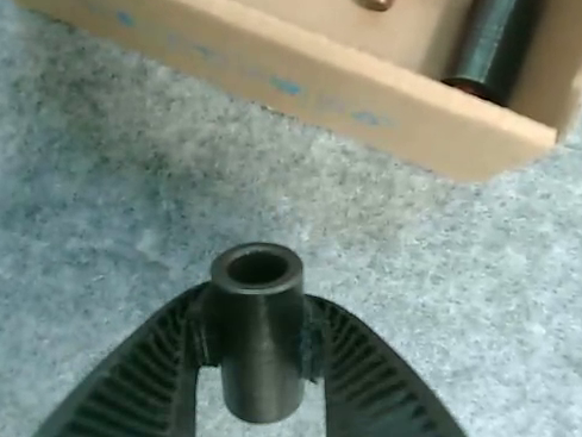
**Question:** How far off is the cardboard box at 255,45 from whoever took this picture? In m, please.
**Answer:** The cardboard box at 255,45 sits about 0.119 metres away.

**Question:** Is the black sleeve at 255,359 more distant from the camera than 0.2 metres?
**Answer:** No.

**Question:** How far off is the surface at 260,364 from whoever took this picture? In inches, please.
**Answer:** The surface at 260,364 sits about 4.5 inches away.

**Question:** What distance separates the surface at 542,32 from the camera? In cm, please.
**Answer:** Roughly 14.7 centimetres from the viewpoint.

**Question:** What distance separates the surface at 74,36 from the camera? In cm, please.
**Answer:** I'd estimate 16.6 centimetres.

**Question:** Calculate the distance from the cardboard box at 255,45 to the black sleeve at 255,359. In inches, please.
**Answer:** roughly 2.7 inches

